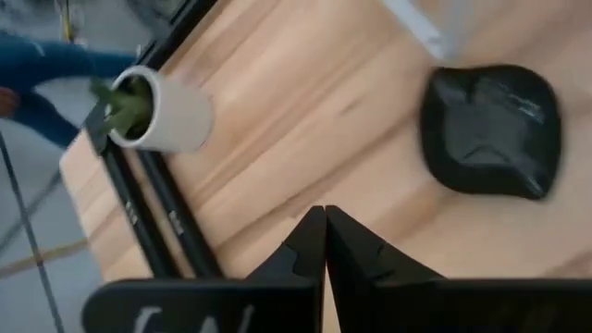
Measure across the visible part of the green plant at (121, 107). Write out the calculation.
True size ≈ 5.0 cm
Endpoints: (121, 85), (123, 135)
Apparent size = √((123 − 121)² + (135 − 85)²) = 50 px
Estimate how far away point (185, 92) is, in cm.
29.0
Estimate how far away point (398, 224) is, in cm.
24.7
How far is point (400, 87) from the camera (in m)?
0.249
